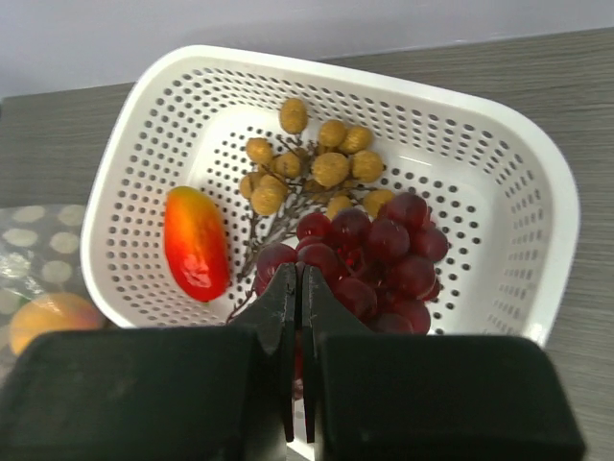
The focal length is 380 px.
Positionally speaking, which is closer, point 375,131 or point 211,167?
point 375,131

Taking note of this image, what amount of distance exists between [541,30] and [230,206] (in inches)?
11.79

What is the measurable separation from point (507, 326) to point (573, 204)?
7.8 cm

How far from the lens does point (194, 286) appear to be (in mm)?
333

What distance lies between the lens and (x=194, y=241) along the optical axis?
0.330m

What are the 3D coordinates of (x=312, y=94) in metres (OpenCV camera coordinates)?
(0.003, -0.106, 0.293)

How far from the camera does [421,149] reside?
29.5 cm

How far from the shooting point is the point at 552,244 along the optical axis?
0.646ft

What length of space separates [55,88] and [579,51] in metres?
0.605

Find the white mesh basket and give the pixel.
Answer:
[537,192]

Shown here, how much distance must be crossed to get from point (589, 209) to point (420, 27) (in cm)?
18.5

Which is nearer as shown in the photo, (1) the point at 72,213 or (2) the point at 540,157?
(2) the point at 540,157

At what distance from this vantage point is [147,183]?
1.201ft

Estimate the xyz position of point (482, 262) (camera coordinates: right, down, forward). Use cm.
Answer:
(13.0, 2.4, 27.9)

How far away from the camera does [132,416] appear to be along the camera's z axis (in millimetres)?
30

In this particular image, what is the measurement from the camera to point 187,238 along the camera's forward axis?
1.085 feet

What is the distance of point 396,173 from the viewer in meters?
0.315

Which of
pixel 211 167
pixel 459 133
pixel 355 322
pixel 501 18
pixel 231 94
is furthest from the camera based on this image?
pixel 211 167
